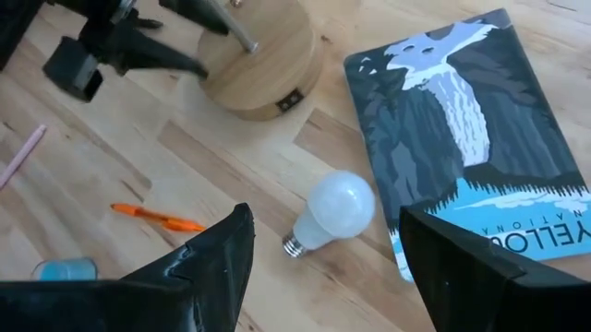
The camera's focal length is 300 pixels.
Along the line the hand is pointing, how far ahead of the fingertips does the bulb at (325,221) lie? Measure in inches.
4.4
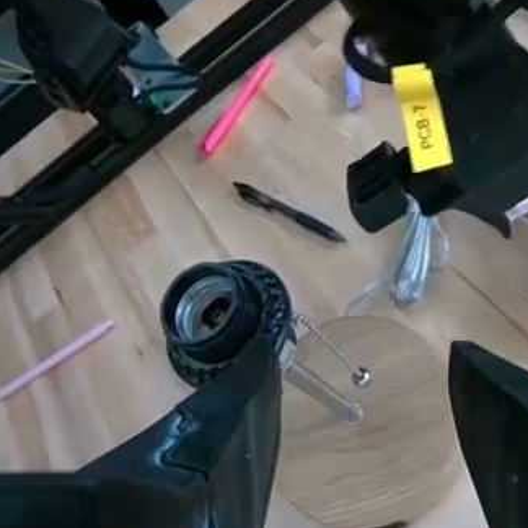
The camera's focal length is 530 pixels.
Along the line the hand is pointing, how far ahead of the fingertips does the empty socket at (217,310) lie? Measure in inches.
2.8
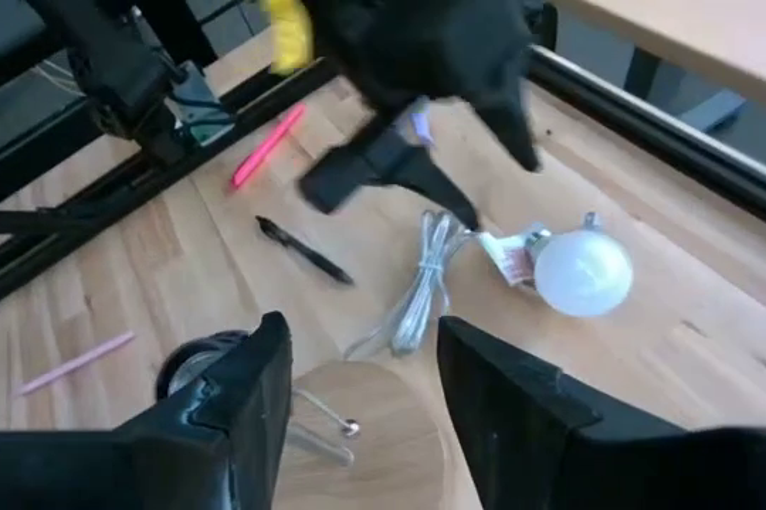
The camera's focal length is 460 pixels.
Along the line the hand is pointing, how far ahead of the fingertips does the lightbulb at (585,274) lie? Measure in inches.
7.4
